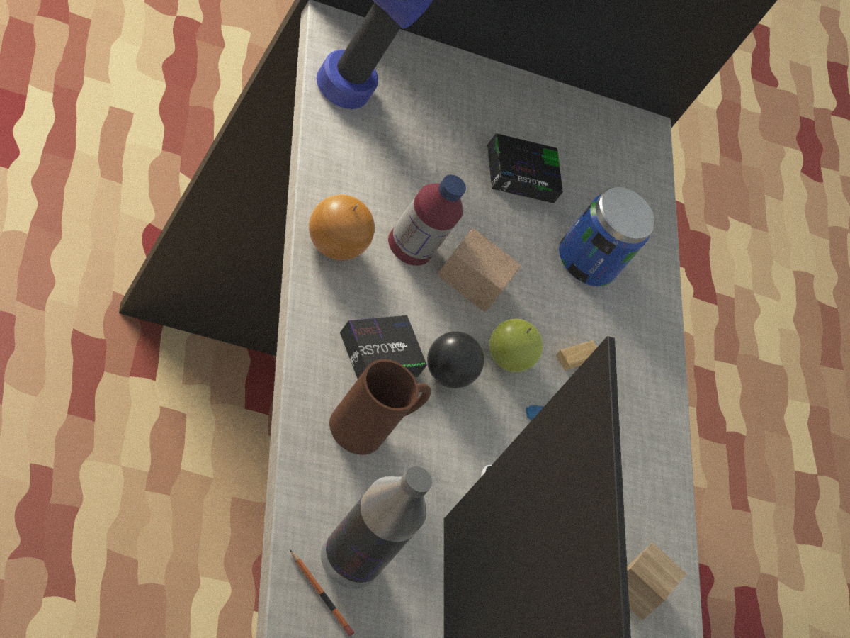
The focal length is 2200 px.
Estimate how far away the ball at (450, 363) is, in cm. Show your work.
Physical size ≈ 6.6 cm
Opposite edges: (435, 379), (475, 339)
Size in the image = sqrt((475 - 435)^2 + (379 - 339)^2) = 57 px
Depth = focal length * physical size / size in the image = 2200 * 6.6 / 57 = 254.7 cm
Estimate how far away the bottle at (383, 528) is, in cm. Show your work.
Physical size ≈ 6.7 cm
Opposite edges: (355, 504), (404, 545)
Size in the image = sqrt((404 - 355)^2 + (545 - 504)^2) = 64 px
Depth = focal length * physical size / size in the image = 2200 * 6.7 / 64 = 230.3 cm
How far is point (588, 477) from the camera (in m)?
2.050
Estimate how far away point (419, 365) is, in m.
2.554
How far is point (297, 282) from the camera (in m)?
2.581
